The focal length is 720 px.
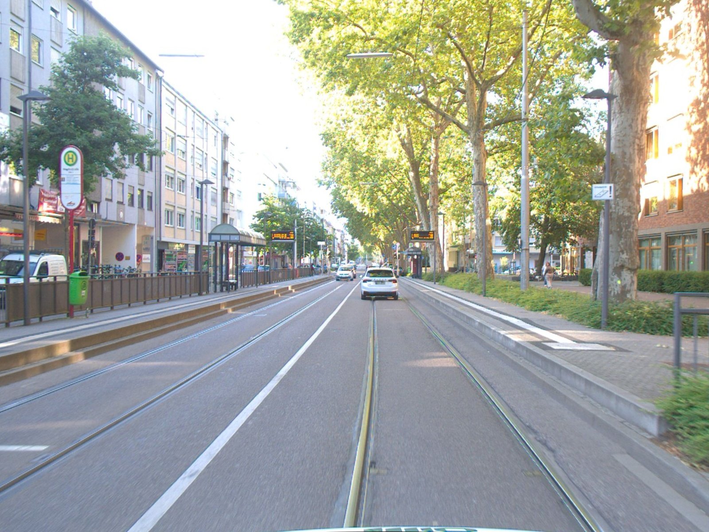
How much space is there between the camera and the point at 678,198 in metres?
37.8

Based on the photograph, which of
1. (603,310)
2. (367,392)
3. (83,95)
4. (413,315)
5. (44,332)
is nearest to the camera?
(367,392)

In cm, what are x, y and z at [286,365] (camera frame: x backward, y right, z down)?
(-1080, -101, 142)

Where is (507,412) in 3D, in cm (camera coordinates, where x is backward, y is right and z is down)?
(-748, 161, 147)

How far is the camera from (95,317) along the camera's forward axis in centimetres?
1706

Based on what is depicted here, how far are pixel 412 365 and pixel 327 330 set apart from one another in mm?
5902

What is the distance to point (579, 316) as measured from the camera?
15.3 meters

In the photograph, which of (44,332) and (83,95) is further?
(83,95)

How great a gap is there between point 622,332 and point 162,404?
8799mm

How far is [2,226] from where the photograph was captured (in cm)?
3459

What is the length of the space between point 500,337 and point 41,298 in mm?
9829

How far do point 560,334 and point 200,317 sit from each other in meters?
10.1

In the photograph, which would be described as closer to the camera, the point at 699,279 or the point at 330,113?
the point at 699,279

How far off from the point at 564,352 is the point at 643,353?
3.75 feet

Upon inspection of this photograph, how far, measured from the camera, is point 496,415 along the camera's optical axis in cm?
733

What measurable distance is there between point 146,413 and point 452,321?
41.7 ft

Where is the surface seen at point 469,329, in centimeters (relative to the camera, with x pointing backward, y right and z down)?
(-1577, 255, 135)

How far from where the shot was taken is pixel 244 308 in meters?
25.4

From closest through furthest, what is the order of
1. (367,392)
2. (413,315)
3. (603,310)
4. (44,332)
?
(367,392)
(44,332)
(603,310)
(413,315)

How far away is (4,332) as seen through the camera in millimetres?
13225

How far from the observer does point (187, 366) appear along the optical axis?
36.0 feet

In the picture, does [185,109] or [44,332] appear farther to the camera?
[185,109]

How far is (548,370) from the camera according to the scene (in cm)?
925
